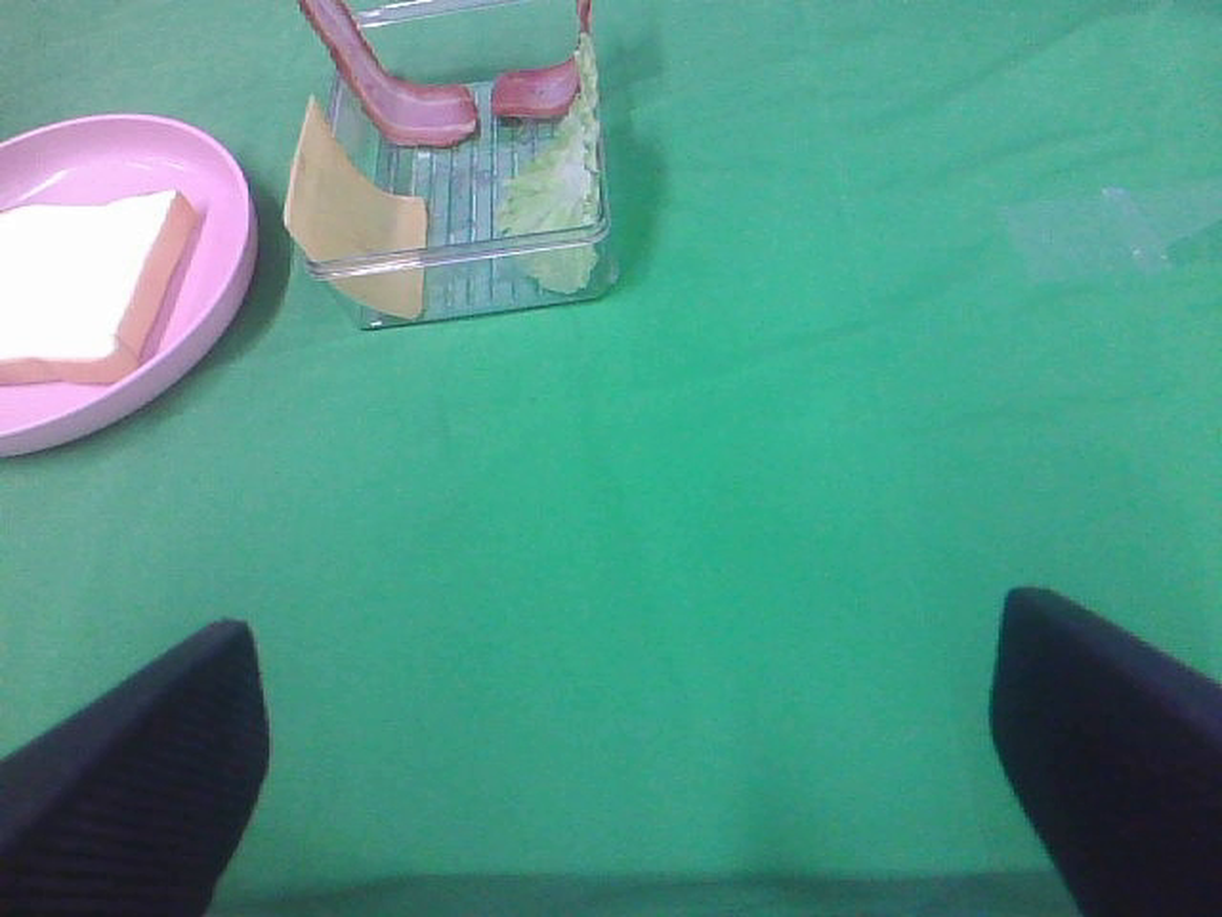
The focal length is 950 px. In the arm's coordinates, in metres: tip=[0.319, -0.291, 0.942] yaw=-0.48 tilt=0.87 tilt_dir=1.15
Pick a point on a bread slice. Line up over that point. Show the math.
Bread slice: at (86, 272)
Where the gripper would land: (637, 844)
Gap right in the picture ~ -0.252 m
Gap up in the picture ~ 0.251 m
Picture right, in the arm's axes = (cos(yaw), sin(yaw)) = (cos(-0.48), sin(-0.48)) = (0.887, -0.462)
Picture up, in the arm's axes = (-sin(yaw), cos(yaw)) = (0.462, 0.887)
Move = gap right * picture right + gap up * picture up = -0.252 * (0.887, -0.462) + 0.251 * (0.462, 0.887) = (-0.108, 0.339) m
New position = tip + move = (0.319, -0.291) + (-0.108, 0.339) = (0.211, 0.048) m
Length of the move = sqrt((-0.108)**2 + 0.339**2) = 0.356 m
Already lined up (within 0.02 m)? 0.356 >= 0.02, so no
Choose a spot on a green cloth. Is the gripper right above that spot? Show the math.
Green cloth: at (617, 583)
Where the gripper would land: (637, 844)
Gap right in the picture ~ -0.005 m
Gap up in the picture ~ 0.090 m
Picture right, in the arm's axes = (cos(yaw), sin(yaw)) = (cos(-0.48), sin(-0.48)) = (0.887, -0.462)
Picture up, in the arm's axes = (-sin(yaw), cos(yaw)) = (0.462, 0.887)
Move = gap right * picture right + gap up * picture up = -0.005 * (0.887, -0.462) + 0.090 * (0.462, 0.887) = (0.037, 0.082) m
New position = tip + move = (0.319, -0.291) + (0.037, 0.082) = (0.356, -0.209) m
Length of the move = sqrt(0.037**2 + 0.082**2) = 0.090 m
Lined up (within 0.02 m)? 0.090 >= 0.02, so no
